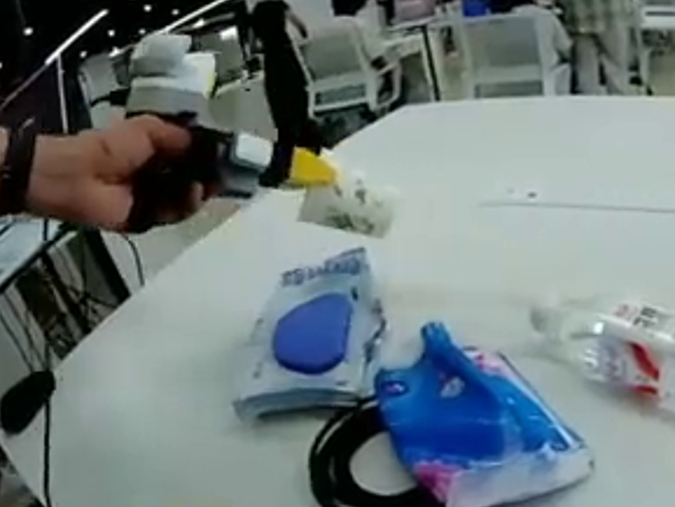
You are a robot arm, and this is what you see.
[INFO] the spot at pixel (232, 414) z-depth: 39.2 cm.
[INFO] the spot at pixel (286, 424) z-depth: 36.1 cm.
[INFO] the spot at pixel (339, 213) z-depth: 40.8 cm.
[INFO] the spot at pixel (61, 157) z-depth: 29.9 cm.
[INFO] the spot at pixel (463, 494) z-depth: 22.2 cm.
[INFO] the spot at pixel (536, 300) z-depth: 39.6 cm.
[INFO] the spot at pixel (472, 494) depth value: 22.1 cm.
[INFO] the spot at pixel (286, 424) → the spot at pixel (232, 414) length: 5.8 cm.
